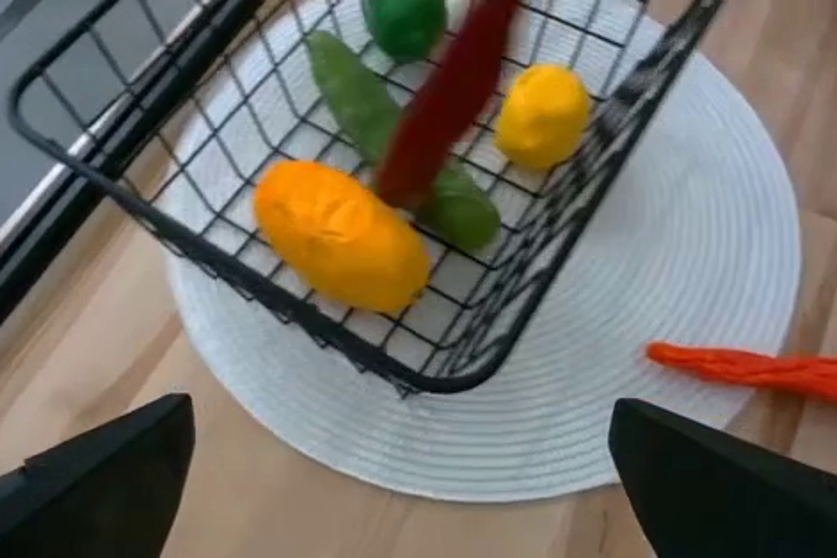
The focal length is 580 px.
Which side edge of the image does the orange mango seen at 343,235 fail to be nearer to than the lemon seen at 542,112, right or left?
right
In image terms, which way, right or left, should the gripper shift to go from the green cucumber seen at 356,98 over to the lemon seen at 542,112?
right
